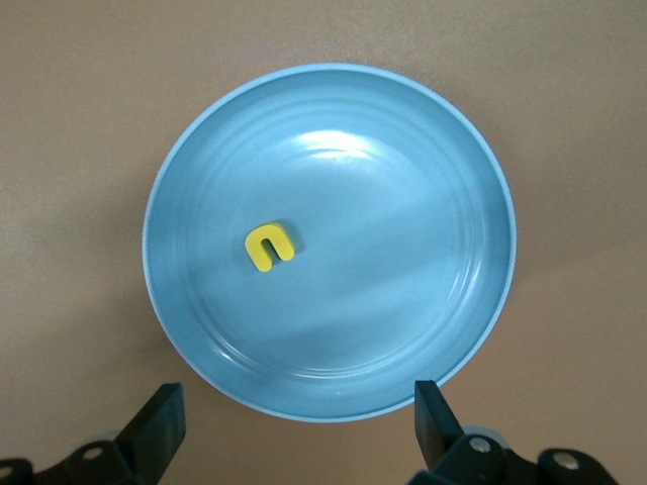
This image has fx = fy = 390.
Q1. Find the depth of the surface at 564,132.
A1. 220 mm

Q2. Find the depth of the surface at 37,80.
A2. 199 mm

Q3. Find the depth of the surface at 383,213.
A3. 223 mm

Q4. Find the depth of the surface at 201,325.
A4. 224 mm

Q5. Find the depth of the surface at 419,202.
A5. 222 mm

Q6. Find the depth of the surface at 145,64.
A6. 200 mm

Q7. From the camera, how far is the surface at 310,187?
A7. 217 mm

Q8. What is the distance between the surface at 201,325 and the surface at 37,80, measured point to point?
A8. 154 mm

